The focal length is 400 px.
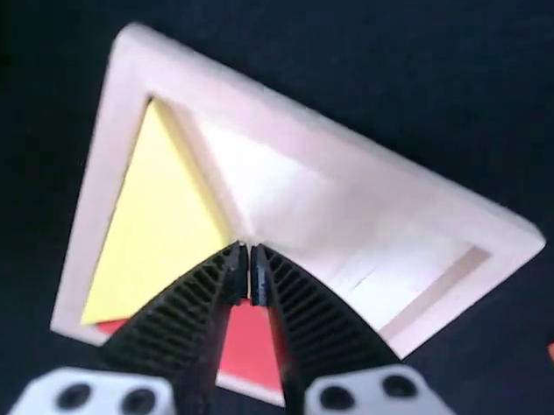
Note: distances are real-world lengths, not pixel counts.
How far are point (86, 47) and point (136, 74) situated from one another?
13mm

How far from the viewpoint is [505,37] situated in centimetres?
9.3

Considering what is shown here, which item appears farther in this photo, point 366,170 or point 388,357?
point 366,170

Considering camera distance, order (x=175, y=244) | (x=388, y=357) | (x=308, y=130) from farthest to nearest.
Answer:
(x=175, y=244)
(x=308, y=130)
(x=388, y=357)

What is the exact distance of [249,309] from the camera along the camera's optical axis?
14.4 centimetres

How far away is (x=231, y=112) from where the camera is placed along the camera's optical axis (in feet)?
0.336

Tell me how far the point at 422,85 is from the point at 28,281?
0.484 feet

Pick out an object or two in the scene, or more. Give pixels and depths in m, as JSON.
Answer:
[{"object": "tray", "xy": [304, 112], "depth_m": 0.104}, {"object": "red triangle", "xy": [247, 343], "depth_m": 0.155}, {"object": "yellow triangle", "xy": [156, 221], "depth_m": 0.124}]

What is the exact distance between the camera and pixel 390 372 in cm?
7.9

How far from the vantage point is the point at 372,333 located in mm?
92

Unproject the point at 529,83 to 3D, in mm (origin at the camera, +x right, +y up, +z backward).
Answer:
(62, 31, -99)

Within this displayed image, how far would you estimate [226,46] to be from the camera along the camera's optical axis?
0.096 meters

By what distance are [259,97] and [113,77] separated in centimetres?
3.7

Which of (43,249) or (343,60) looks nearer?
(343,60)

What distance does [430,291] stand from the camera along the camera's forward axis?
0.141 m

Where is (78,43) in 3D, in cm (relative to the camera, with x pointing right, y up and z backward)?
(-4.8, 4.0, -9.6)

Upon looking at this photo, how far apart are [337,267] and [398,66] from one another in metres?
0.069

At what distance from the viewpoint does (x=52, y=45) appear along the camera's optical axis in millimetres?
96
